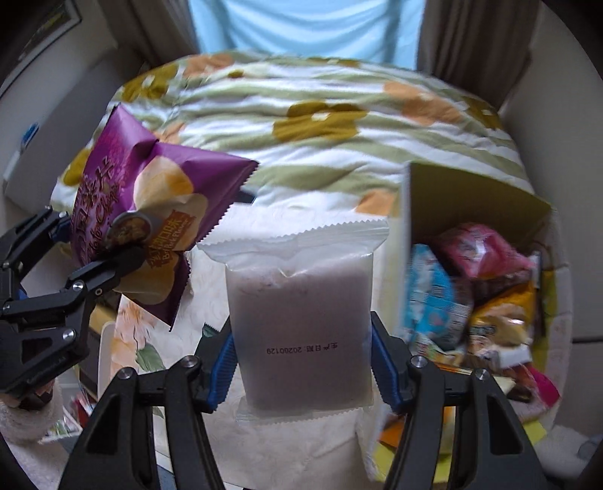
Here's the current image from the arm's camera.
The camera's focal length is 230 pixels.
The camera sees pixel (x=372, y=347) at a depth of eight centimetres.
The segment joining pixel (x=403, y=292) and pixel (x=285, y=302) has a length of eleven centimetres.
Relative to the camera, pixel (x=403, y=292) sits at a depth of sixteen centimetres.
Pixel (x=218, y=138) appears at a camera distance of sixty-four centimetres.
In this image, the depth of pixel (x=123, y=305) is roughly thirty centimetres.
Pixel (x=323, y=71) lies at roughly sixty-nine centimetres from the camera.
